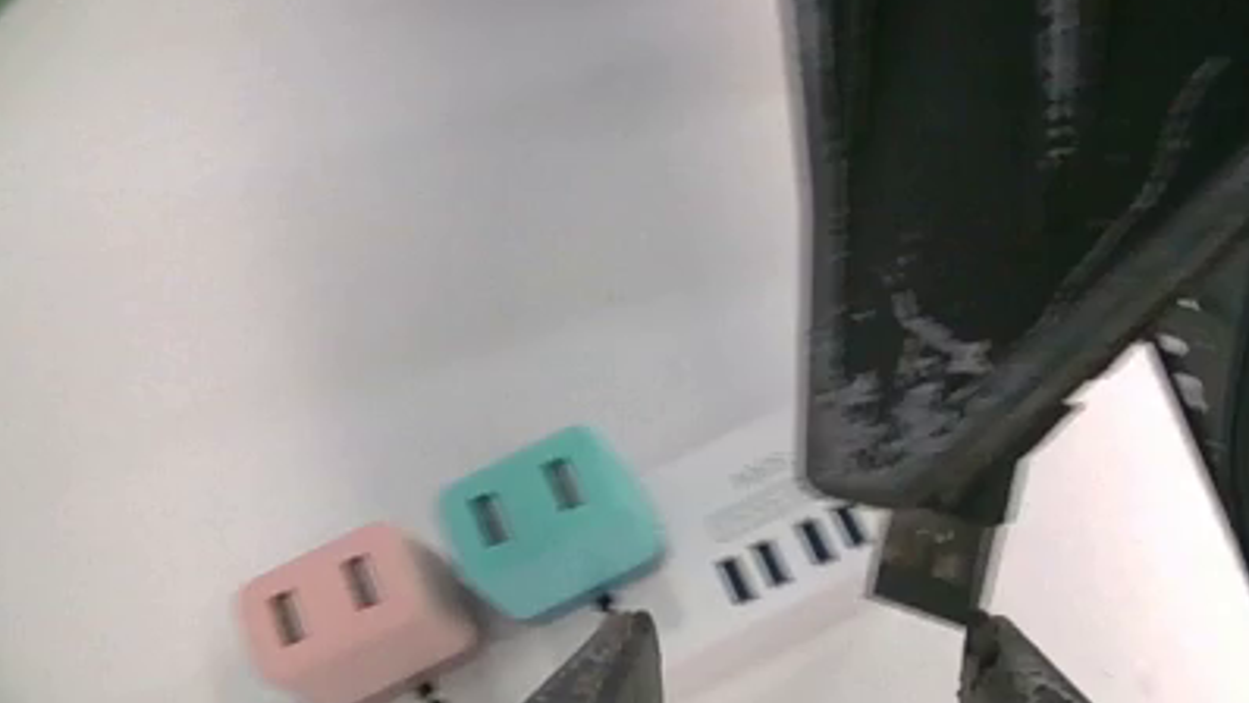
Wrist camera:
Input: For a 2.4 inches opening, is the plug at 359,626 narrow enough? (yes/no)
Output: yes
Input: What's the depth of the plug at 359,626 in this frame in inches? Answer in a sentence.
Output: In camera coordinates, the plug at 359,626 has a depth of 11.6 inches.
Input: What's the distance to the white power strip at 754,585 from the camera position in inches? Answer in a sentence.
Output: The photo places the white power strip at 754,585 at a depth of 13.2 inches.
